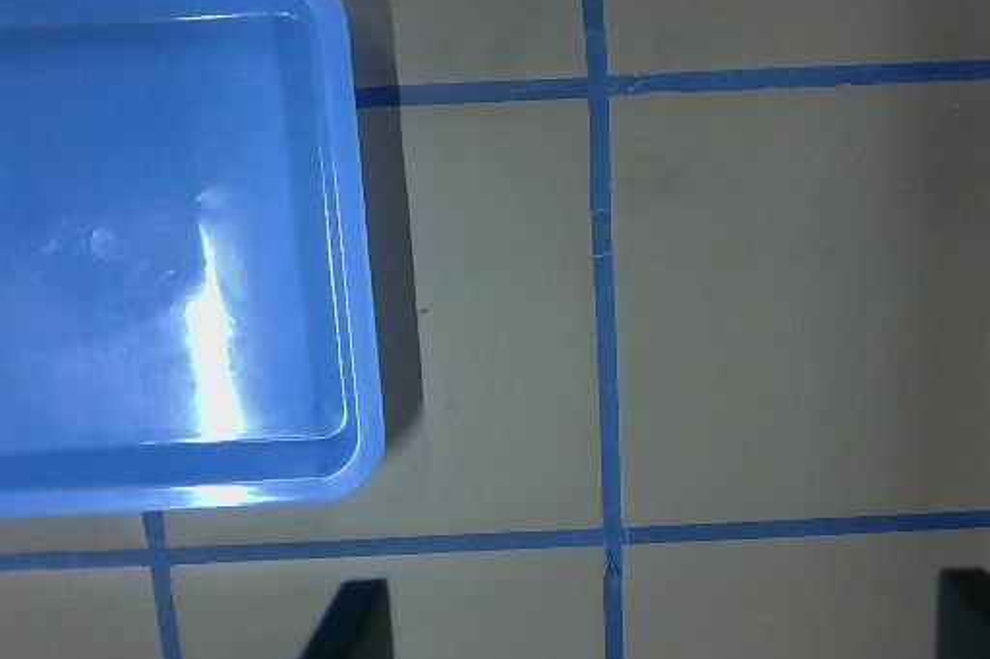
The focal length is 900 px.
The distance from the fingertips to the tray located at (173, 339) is 38 centimetres.
